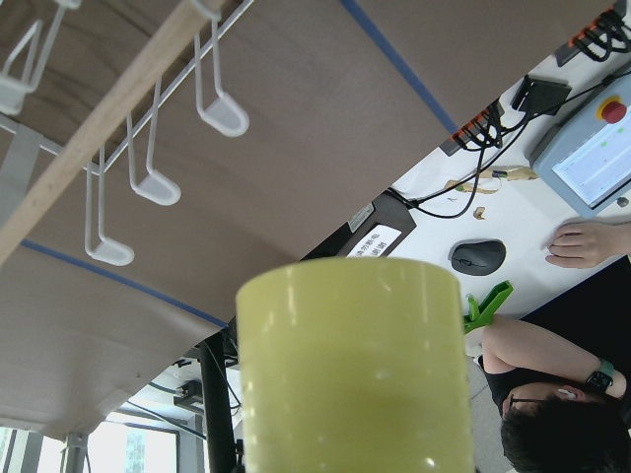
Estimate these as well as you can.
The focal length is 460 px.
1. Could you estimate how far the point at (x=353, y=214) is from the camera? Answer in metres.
It's about 0.556 metres away.
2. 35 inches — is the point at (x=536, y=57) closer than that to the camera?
Yes.
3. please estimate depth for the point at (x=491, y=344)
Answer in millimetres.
It's about 1005 millimetres away.
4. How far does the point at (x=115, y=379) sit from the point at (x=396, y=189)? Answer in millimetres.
It's about 514 millimetres.
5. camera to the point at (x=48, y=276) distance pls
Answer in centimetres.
About 51.9 centimetres.
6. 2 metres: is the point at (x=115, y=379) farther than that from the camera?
No.
